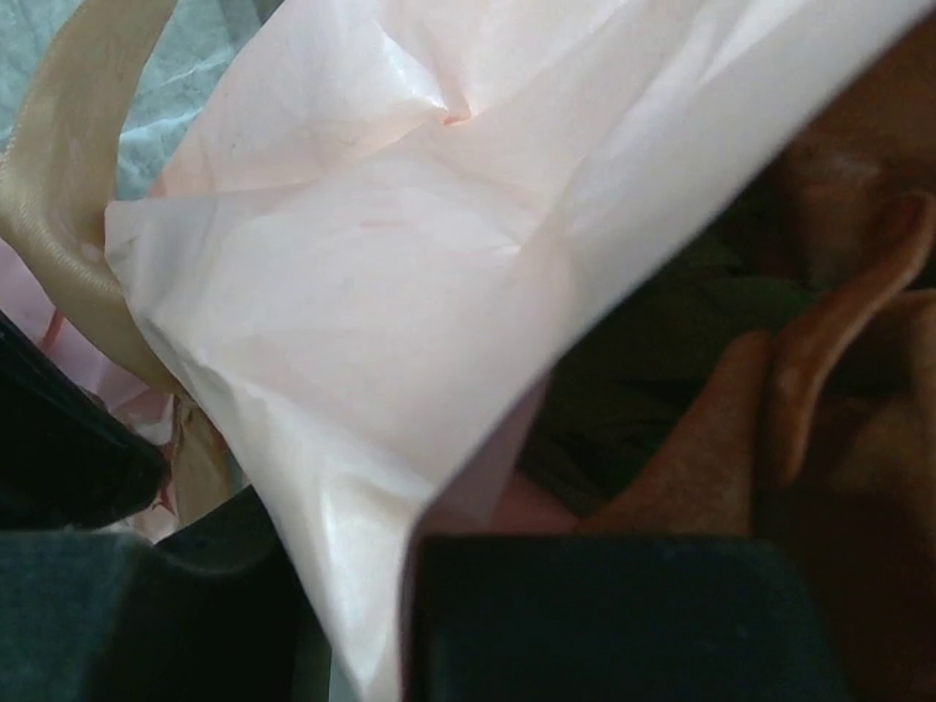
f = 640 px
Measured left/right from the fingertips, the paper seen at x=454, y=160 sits 0.014 meters right.
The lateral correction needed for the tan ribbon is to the left.
